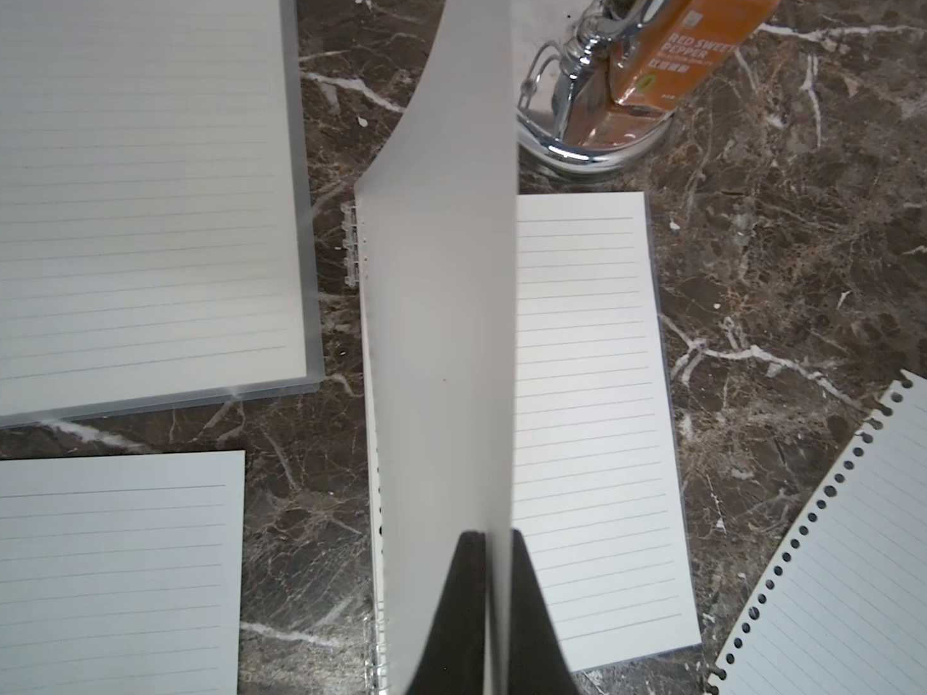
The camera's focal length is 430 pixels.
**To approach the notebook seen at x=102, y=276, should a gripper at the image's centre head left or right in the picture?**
left

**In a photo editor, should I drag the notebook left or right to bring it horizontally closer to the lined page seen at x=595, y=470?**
right

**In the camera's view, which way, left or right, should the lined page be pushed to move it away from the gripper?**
right

